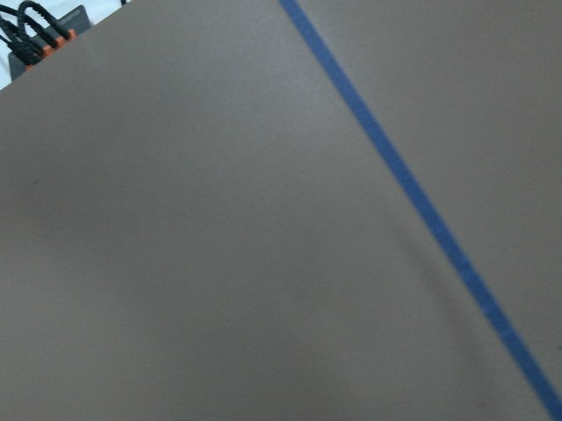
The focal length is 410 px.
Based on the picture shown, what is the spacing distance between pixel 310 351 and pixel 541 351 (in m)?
0.131

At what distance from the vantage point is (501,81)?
0.253m

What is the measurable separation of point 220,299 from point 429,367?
0.131 metres

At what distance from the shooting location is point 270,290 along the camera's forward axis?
0.253 meters

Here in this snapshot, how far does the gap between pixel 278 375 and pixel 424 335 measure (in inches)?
3.51

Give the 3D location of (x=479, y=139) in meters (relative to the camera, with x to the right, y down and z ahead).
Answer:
(0.122, -0.043, 0.250)

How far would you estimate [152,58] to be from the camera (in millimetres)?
289

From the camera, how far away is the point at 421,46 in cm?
26.3

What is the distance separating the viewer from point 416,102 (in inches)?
10.18

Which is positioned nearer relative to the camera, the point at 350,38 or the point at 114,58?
the point at 350,38

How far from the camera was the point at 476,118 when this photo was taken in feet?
0.826

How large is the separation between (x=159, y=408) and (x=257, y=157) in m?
0.170

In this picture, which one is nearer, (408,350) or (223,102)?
(408,350)

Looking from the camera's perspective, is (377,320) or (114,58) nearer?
(377,320)

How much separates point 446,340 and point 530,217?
0.290ft

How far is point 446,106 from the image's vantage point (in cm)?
25.6

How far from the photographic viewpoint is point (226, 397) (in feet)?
0.807

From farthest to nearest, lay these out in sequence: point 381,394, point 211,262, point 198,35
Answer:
1. point 198,35
2. point 211,262
3. point 381,394

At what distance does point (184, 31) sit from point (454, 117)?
19.3 centimetres

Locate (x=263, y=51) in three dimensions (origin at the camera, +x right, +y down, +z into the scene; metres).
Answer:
(-0.012, -0.108, 0.278)

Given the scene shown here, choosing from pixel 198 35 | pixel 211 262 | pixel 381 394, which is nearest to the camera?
pixel 381 394

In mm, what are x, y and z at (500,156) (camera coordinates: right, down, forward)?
(132, -32, 247)

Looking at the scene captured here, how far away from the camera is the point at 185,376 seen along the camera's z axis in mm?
253
